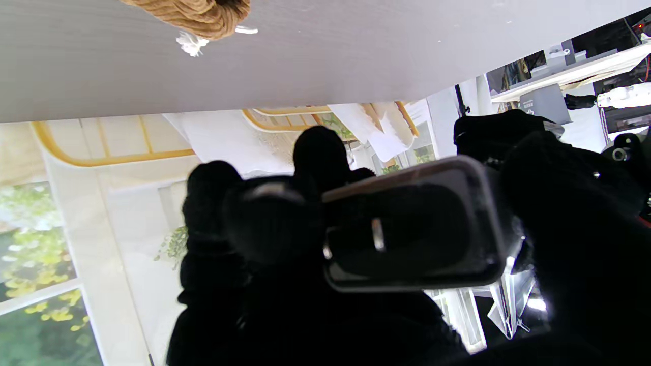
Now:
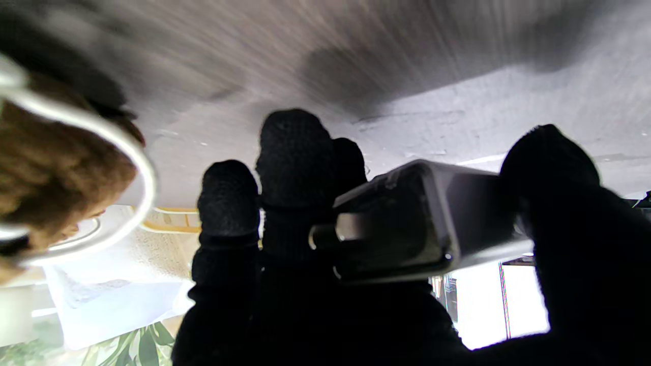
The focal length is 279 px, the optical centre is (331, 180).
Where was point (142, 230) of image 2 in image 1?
[258, 131]
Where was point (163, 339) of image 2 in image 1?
hidden
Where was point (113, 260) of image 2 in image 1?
[247, 156]
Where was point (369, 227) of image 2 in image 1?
moved
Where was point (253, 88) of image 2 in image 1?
out of view
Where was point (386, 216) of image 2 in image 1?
moved
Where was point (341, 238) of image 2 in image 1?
moved
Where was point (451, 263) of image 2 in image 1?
moved
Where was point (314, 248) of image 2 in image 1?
moved
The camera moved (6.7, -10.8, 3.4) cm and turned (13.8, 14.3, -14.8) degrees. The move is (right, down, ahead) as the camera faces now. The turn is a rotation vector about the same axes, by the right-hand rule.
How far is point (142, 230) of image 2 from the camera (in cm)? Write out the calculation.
In image 1: (258, 131)
Lens distortion: small
Without the rotation = (258, 131) rotated by (-13.8, -14.3, 14.8) degrees = (188, 169)
Shift in y = 169 − 230 = -61 px
Pixels from centre = 169 − 180 = -11 px
Depth = (focal length × move down − pixels from centre × move ahead) / shift = (279 × (-10.8) − (-11) × 3.4) / (-61) = (-3013.2 − (-37.4)) / (-61) = -2975.8 / (-61) = 48.8 cm
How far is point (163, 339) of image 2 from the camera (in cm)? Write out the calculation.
In image 1: hidden, so can't triangulate
Depth by eye ≈ 50.8 cm
